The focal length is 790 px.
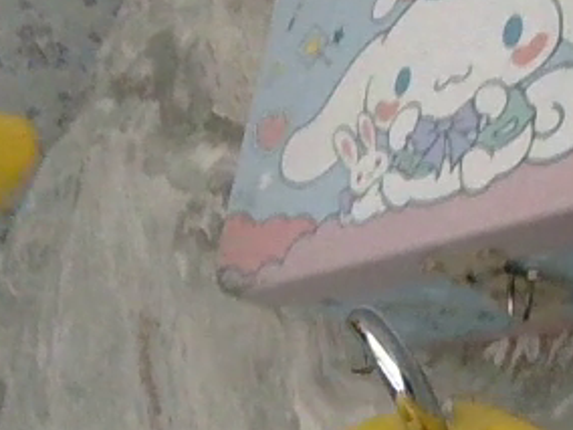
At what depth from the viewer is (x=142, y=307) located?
445 millimetres

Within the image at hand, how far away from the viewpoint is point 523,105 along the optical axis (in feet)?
0.505

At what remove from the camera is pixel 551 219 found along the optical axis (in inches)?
5.50

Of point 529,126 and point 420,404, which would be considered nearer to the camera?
point 420,404

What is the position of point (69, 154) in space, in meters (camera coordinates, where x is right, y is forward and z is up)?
(-0.168, 0.657, 0.049)

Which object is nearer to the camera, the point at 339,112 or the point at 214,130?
the point at 339,112

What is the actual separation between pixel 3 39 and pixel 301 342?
0.534 meters

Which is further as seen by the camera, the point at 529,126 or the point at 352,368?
the point at 352,368

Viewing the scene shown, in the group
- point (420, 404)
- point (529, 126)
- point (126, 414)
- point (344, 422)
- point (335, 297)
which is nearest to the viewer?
point (420, 404)

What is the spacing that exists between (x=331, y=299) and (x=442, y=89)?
6.4 cm

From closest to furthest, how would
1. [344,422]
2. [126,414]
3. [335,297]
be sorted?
[335,297]
[344,422]
[126,414]

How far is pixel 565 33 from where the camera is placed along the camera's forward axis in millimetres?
151

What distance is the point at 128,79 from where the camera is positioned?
0.616 m

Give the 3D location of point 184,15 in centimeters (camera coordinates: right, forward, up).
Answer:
(-7.1, 57.1, 14.2)

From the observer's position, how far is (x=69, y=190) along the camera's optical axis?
24.48 inches

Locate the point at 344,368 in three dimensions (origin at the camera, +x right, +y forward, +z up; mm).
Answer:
(21, 290, -55)

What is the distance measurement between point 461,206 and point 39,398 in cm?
40.8

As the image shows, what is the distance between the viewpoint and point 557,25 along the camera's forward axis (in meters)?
0.153

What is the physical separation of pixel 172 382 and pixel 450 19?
0.255 m

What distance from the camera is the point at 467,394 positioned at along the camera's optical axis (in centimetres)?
23.7

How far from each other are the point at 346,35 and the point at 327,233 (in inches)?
2.45

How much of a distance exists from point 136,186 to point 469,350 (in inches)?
12.49

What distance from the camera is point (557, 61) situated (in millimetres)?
150
